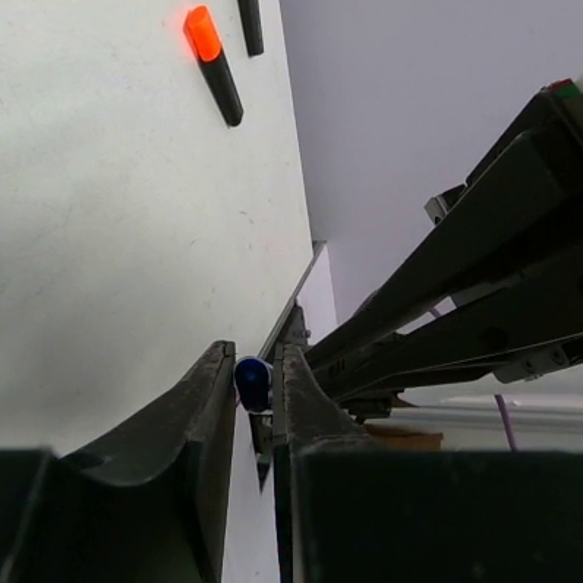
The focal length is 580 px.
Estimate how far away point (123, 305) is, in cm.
35.7
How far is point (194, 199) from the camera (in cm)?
45.2
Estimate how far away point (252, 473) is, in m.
0.569
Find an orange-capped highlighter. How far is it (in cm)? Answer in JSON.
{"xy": [201, 30], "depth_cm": 44.2}
